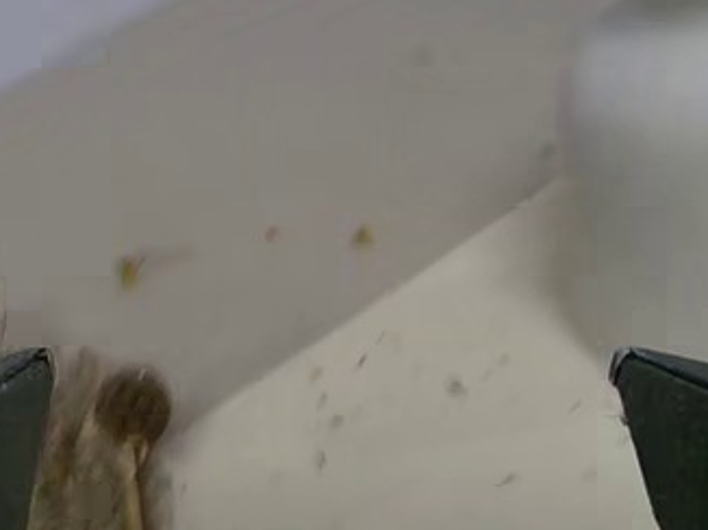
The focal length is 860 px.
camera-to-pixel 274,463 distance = 12 inches
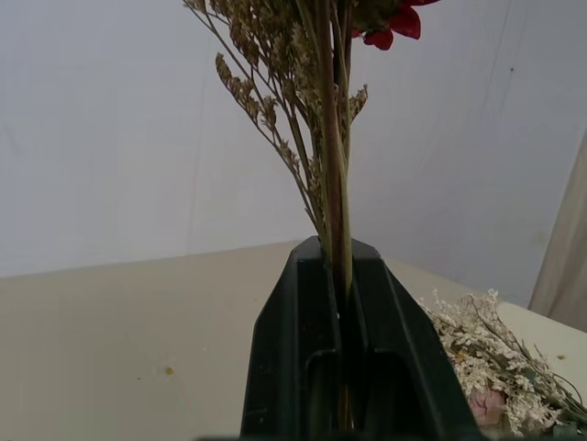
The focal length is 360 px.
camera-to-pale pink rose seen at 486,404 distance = 12 inches
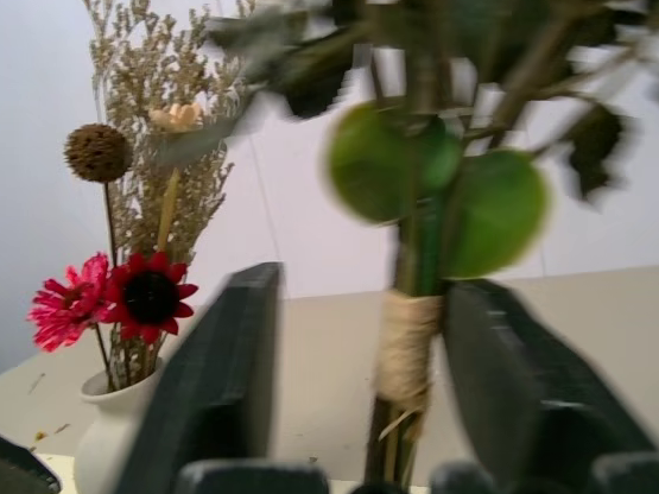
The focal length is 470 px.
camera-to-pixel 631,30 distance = 3 inches
